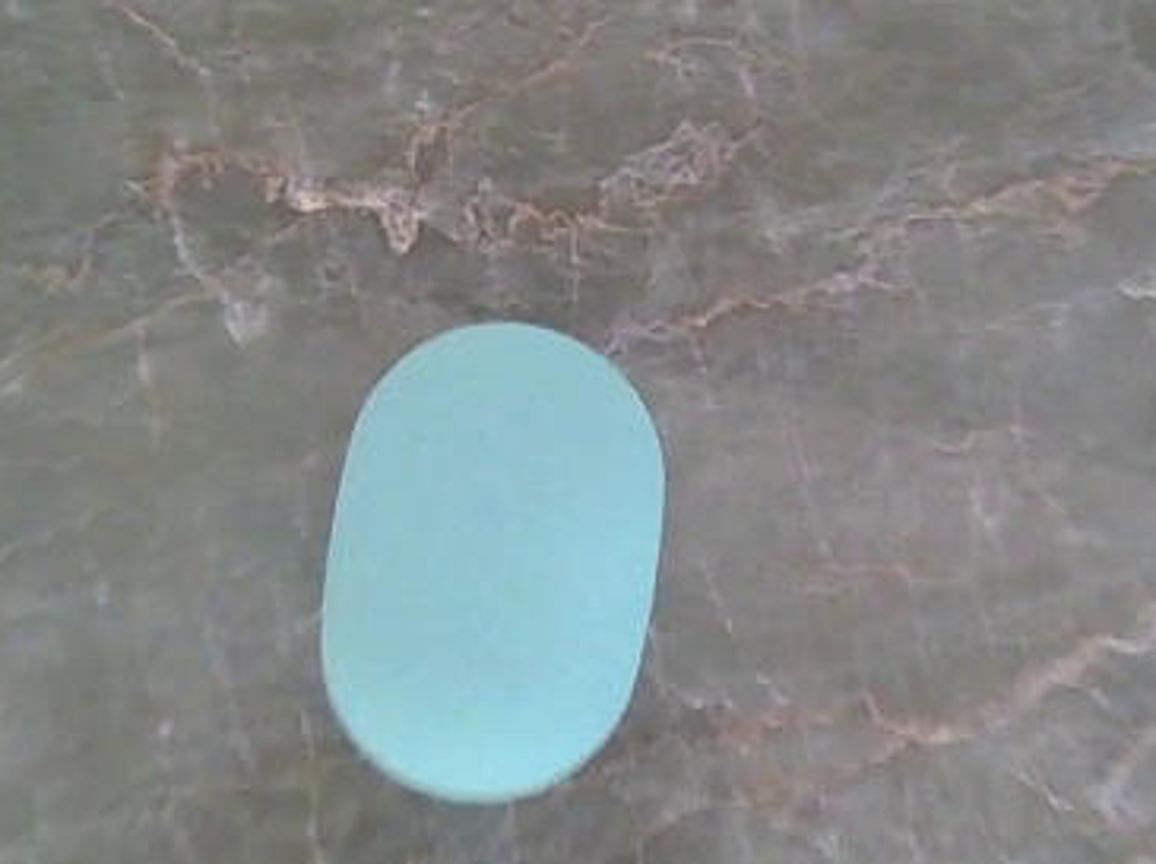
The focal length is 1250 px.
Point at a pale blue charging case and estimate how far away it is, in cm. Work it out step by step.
Position in the image: (498, 520)
Edge pixels: (459, 798), (526, 328)
Apparent span = √((526 - 459)² + (798 - 328)²) = 475 px
Physical span ≈ 5.8 cm
Depth = focal length · physical span / apparent span = 1250 · 5.8 / 475 = 15.3 cm
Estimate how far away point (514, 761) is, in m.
0.154
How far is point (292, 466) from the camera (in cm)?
17.3
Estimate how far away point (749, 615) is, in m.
0.183
